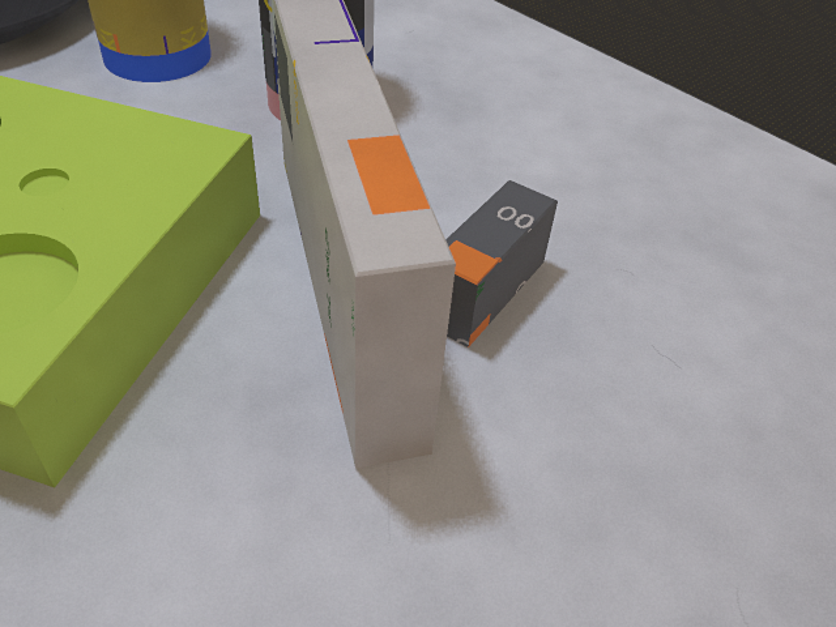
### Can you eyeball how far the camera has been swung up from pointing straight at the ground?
44 degrees

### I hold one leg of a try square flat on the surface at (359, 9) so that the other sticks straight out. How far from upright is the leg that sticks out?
90 degrees

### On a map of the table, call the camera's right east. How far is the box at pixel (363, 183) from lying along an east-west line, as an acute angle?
76 degrees

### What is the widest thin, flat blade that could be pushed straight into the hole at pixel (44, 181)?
0.7 inches

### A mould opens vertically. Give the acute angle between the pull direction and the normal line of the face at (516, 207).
0 degrees

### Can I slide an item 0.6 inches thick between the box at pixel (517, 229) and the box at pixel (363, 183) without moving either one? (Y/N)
N

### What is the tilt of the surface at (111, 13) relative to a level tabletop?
90 degrees

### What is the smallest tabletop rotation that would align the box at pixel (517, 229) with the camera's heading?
31 degrees

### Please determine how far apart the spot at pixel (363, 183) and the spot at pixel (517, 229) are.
3.5 inches

